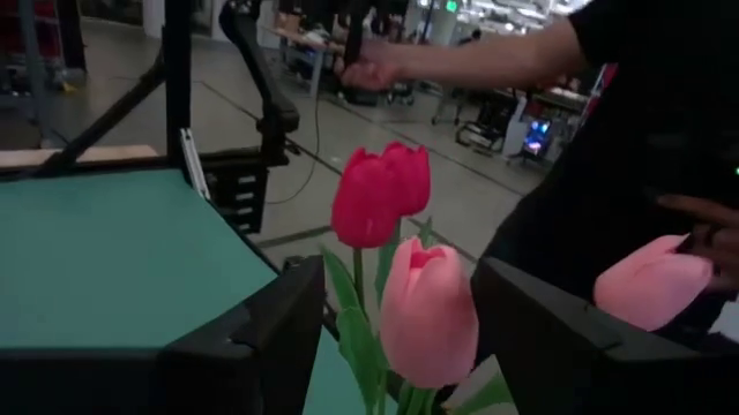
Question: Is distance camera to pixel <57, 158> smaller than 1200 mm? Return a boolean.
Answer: True

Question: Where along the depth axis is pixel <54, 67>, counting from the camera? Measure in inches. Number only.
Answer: 134.5

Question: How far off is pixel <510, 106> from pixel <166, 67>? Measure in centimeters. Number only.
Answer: 479.0

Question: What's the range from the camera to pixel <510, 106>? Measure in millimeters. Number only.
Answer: 4815

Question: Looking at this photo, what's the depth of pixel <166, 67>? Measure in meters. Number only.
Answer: 0.688

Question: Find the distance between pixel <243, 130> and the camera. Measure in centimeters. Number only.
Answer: 358.5

